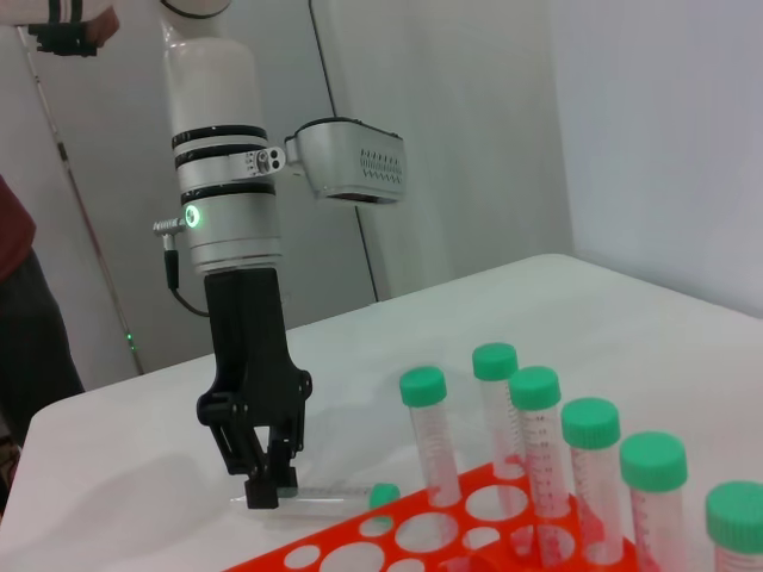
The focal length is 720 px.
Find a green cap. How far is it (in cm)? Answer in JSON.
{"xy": [652, 458], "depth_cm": 23.5}
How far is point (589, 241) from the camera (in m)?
0.831
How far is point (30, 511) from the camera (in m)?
0.520
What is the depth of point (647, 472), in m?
0.233
